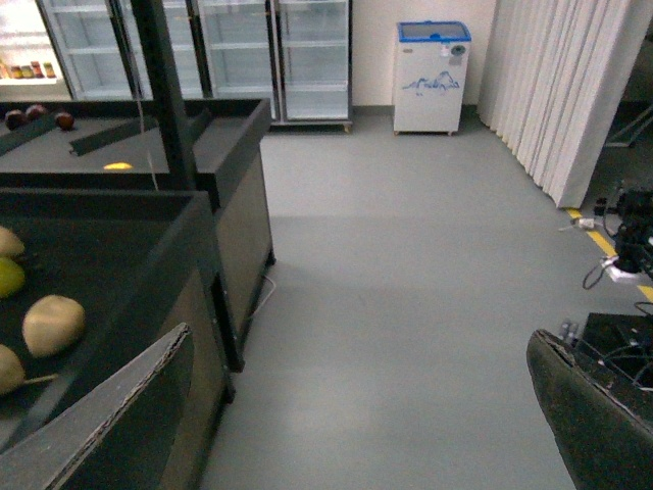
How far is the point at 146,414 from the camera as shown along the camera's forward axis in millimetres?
77

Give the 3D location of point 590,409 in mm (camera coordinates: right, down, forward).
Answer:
(51, 31, 79)

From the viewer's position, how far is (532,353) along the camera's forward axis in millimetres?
99

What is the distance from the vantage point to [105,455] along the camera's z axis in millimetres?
67

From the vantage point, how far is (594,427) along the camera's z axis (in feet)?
0.255

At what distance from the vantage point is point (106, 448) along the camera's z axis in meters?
0.066

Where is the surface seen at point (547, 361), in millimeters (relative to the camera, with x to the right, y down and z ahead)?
(50, 25, 91)

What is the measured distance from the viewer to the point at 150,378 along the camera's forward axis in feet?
0.257

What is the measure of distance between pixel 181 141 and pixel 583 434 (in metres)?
0.996

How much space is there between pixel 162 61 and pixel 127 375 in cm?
93.7

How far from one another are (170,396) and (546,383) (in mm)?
83

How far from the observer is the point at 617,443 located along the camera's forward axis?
73 mm

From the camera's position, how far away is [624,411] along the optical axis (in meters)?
0.071
